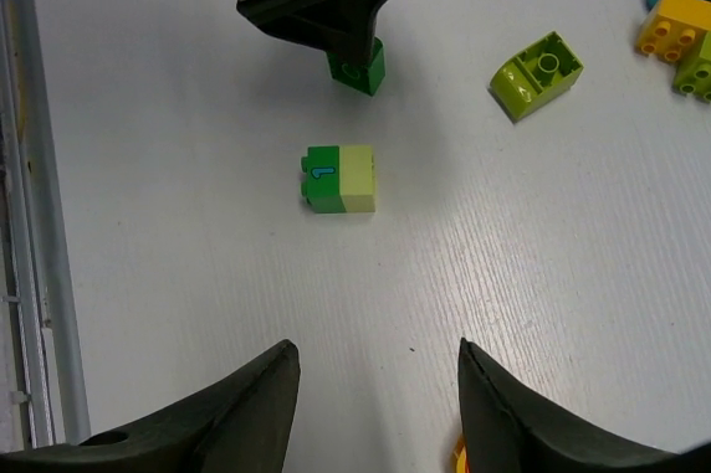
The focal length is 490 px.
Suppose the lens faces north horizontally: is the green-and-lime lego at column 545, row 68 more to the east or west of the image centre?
East
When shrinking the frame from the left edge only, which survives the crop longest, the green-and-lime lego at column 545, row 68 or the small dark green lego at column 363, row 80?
The green-and-lime lego
